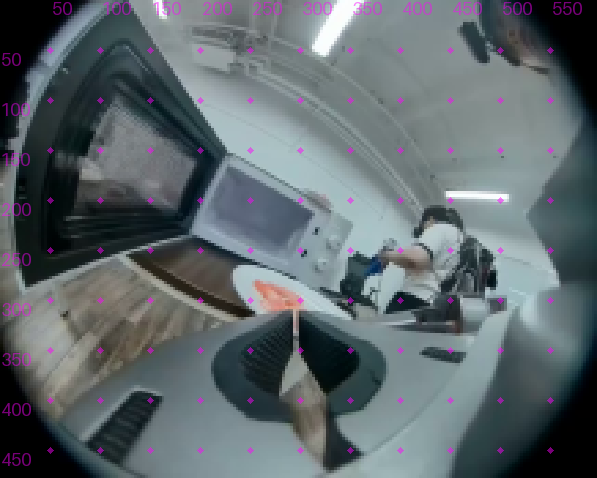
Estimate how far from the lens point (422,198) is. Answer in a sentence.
The z-distance from the camera to point (422,198) is 279cm.
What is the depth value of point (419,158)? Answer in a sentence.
Point (419,158) lies at roughly 210cm from the camera.
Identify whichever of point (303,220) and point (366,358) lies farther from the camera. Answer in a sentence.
Comparing how far point (303,220) and point (366,358) are from the camera, the farther is point (303,220).
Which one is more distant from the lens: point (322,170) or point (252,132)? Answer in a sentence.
Of point (322,170) and point (252,132), the camera is farther from point (322,170).
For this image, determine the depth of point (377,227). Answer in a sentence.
Point (377,227) is at a depth of 298cm.
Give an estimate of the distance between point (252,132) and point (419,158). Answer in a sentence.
Measured in 3D, the distance from point (252,132) to point (419,158) is 322cm.
